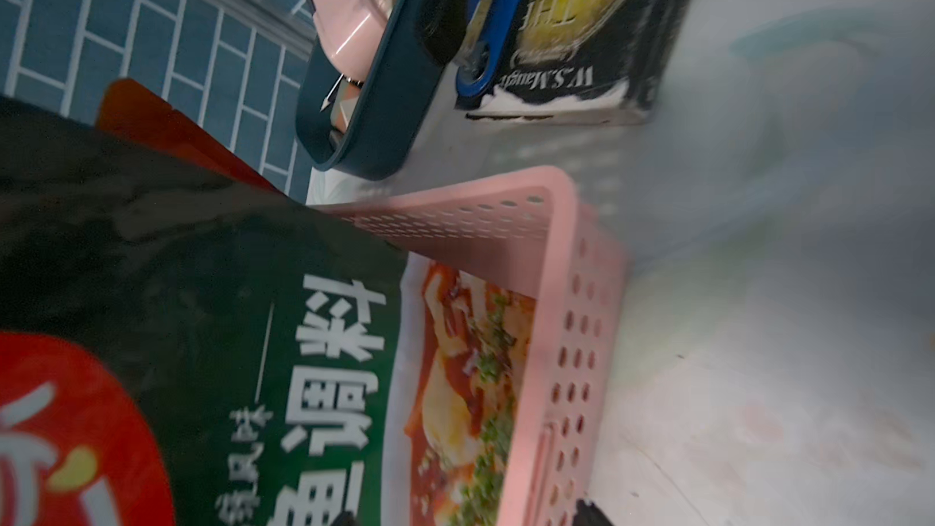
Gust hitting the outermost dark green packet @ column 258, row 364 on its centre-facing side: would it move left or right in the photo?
Left
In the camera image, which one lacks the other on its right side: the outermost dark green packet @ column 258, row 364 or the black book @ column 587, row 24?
The black book
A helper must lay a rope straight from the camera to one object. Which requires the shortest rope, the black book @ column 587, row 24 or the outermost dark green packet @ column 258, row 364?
The outermost dark green packet
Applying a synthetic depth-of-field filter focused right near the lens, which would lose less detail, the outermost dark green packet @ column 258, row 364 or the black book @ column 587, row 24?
The outermost dark green packet
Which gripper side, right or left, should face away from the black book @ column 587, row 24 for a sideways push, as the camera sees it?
Left
